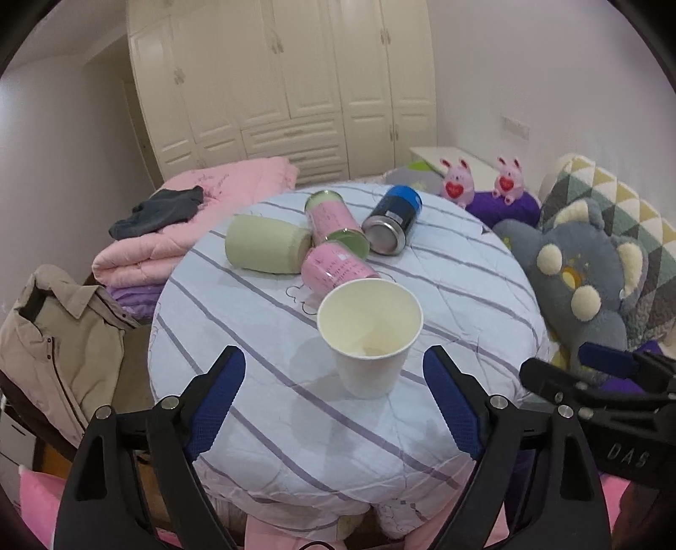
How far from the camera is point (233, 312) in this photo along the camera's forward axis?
30.9 centimetres

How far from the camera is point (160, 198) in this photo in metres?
1.03

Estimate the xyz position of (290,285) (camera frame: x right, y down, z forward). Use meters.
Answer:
(-0.055, 0.009, 0.337)

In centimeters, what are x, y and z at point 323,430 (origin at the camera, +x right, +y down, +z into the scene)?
(-0.7, 12.6, 19.1)

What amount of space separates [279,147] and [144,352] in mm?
1718

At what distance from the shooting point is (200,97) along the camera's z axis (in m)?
1.43

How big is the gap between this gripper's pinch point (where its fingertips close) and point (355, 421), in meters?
0.11

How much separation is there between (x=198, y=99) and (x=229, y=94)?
251mm

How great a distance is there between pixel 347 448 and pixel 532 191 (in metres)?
1.42

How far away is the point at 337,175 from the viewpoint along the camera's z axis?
6.622 ft

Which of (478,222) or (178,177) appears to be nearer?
(478,222)

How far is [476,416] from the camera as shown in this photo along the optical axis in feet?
0.21

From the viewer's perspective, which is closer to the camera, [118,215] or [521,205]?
[521,205]

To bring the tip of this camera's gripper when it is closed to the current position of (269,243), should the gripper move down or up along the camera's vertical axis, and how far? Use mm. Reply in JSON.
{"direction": "up", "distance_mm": 80}

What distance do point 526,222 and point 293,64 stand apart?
1.78m

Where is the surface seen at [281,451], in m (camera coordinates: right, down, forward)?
(-0.043, 0.143, 0.179)

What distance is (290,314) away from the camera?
297 millimetres

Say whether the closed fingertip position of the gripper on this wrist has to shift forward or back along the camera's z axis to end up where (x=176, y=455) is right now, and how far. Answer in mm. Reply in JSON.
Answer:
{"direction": "back", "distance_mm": 83}

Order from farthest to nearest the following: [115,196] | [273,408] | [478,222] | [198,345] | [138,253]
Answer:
[115,196] → [138,253] → [478,222] → [198,345] → [273,408]

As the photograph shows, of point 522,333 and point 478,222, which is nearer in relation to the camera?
point 522,333

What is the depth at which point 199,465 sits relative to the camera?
0.18m

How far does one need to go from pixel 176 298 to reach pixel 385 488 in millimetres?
361

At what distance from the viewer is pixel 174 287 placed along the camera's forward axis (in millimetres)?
363

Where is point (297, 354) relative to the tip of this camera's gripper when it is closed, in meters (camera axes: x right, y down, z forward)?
(-0.036, 0.042, 0.124)

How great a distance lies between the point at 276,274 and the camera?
358 millimetres

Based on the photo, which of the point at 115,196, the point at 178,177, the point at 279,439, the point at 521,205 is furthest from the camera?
the point at 115,196

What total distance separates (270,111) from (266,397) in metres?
1.98
